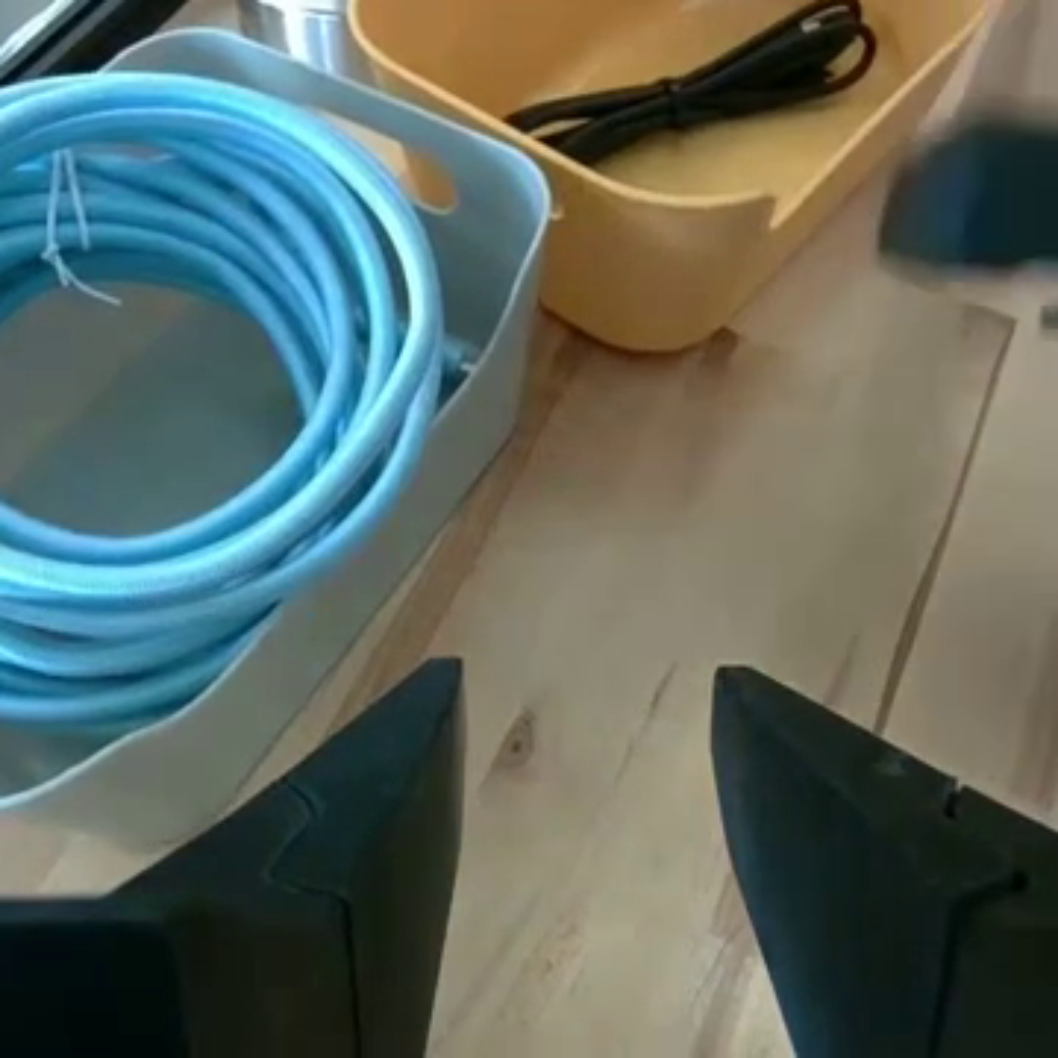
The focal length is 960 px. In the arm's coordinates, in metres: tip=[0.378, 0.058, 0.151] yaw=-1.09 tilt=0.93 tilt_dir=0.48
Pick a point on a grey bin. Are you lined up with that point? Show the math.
Grey bin: pixel (495, 221)
Where the gripper would land, going straight down: (549, 944)
Offset right in the image ≈ -0.013 m
Offset up in the image ≈ 0.169 m
Image right, in the arm's axes = (cos(yaw), sin(yaw)) = (cos(-1.09), sin(-1.09)) = (0.462, -0.887)
Image up, in the arm's axes = (-sin(yaw), cos(yaw)) = (0.887, 0.462)
Move = offset right · image right + offset up · image up = -0.013 · (0.462, -0.887) + 0.169 · (0.887, 0.462) = (0.144, 0.090) m
Goal = tip + move = (0.378, 0.058) + (0.144, 0.090) = (0.522, 0.148) m
Length of the move = √(0.144² + 0.090²) = 0.170 m
Lined up (within 0.02 m)? 0.170 ≥ 0.02, so no
